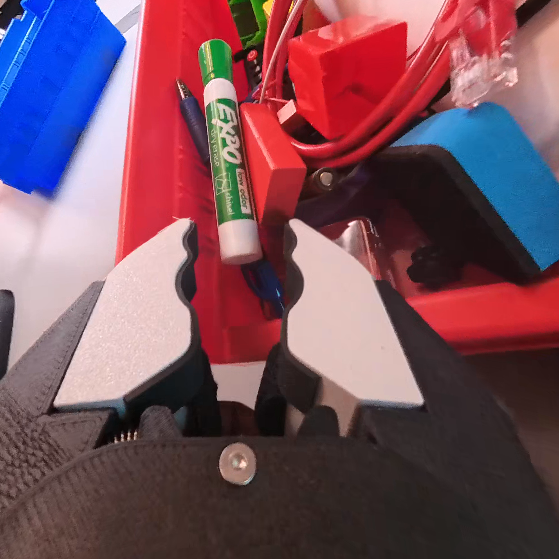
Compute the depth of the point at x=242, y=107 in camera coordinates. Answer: approx. 14.8 cm
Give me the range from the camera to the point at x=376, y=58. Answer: approx. 10.5 cm
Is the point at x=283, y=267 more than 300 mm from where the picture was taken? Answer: no
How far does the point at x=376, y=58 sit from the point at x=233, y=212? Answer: approx. 7.6 cm
